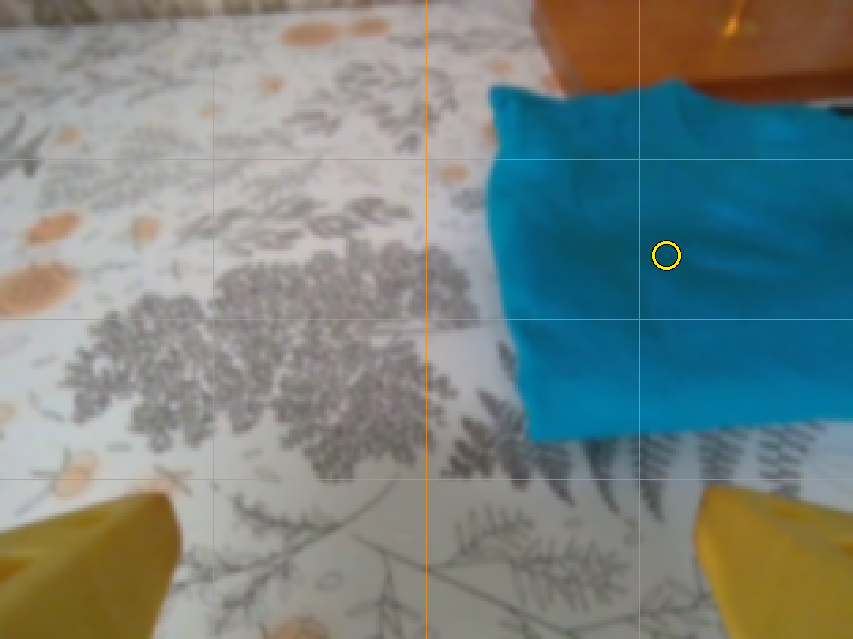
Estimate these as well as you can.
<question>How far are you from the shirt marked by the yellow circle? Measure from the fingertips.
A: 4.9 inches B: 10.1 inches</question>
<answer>A</answer>
